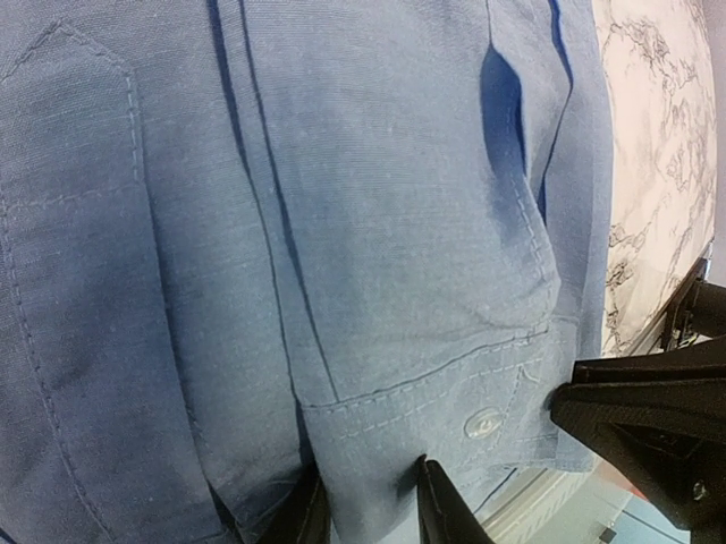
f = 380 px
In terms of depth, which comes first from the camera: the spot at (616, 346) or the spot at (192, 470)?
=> The spot at (192, 470).
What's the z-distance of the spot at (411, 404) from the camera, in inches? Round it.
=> Around 4 in.
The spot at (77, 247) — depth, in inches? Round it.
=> Around 2 in.
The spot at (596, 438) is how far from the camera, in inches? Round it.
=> Around 4 in.
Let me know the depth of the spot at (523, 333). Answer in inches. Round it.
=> Around 4 in.
